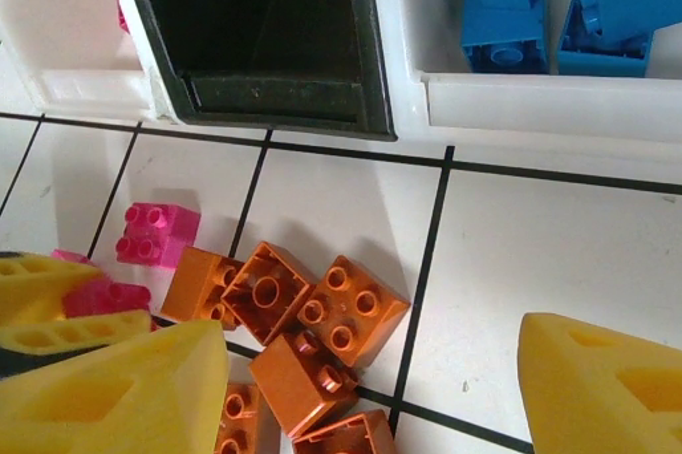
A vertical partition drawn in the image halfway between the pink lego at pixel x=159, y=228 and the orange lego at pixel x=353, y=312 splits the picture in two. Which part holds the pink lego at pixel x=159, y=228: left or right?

Left.

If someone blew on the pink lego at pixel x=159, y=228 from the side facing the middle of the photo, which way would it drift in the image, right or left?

Left.

